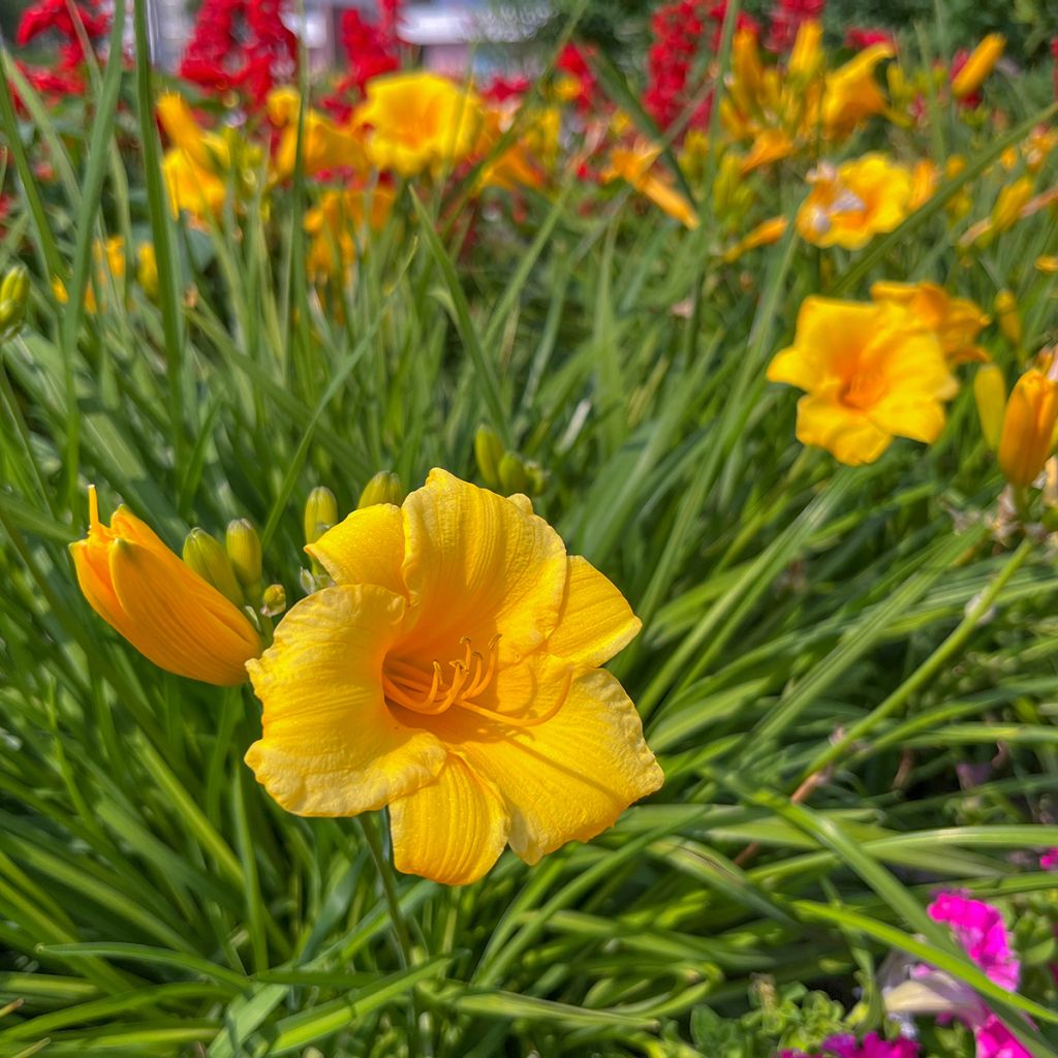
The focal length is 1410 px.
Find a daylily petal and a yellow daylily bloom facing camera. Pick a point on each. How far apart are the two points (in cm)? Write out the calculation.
Daylily petal: at (561, 761), depth: about 24.1 cm
Yellow daylily bloom facing camera: at (453, 686), depth: about 24.2 cm
Offset in the image plane: about 2.3 cm
Depth offset = 24.2 - 24.1 = 0.1 cm
Straight-line distance = sqrt(offset in the image plane^2 + depth offset^2) = sqrt(2.3^2 + 0.1^2) = 2.3 cm
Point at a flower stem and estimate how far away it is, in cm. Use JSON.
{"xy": [387, 885], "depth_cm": 25.6}
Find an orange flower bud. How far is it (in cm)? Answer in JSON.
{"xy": [161, 602], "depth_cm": 23.1}
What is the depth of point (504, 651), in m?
0.252
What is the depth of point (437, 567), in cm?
24.2
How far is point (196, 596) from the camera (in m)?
0.235
